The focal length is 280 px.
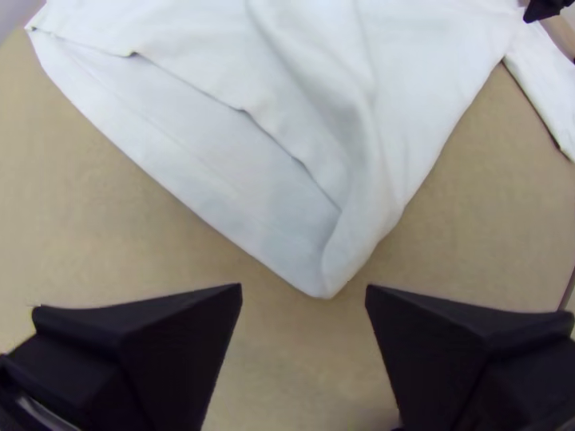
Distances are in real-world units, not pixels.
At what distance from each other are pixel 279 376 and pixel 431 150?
188 millimetres

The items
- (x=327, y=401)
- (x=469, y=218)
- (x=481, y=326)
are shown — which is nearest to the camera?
(x=481, y=326)

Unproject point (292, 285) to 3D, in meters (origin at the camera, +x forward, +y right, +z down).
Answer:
(0.162, 0.003, 0.042)

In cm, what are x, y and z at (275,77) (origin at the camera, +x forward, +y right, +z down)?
(17.3, -0.9, -9.5)

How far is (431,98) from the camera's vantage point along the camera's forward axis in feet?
0.599

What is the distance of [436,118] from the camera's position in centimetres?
18.1

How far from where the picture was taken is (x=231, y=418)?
0.149 m

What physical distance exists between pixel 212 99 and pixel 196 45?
0.179 ft

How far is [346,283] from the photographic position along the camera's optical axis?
16.4cm

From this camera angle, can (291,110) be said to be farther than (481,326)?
Yes

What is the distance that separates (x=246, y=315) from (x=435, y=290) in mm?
129

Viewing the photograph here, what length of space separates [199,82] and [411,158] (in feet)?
0.515

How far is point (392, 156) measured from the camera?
173mm

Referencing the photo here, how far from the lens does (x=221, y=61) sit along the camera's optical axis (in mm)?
172

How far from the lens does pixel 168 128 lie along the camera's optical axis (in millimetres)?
165

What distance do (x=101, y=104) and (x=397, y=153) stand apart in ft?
0.731

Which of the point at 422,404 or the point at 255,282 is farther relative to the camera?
the point at 255,282

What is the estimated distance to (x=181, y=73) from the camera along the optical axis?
6.66 inches

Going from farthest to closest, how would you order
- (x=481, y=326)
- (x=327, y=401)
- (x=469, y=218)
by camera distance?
(x=469, y=218) > (x=327, y=401) > (x=481, y=326)

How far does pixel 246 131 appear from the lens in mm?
169

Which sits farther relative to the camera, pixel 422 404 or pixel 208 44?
pixel 208 44

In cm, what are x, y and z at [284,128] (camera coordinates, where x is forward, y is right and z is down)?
(17.0, -0.2, -5.6)

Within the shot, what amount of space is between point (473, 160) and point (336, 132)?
0.382ft
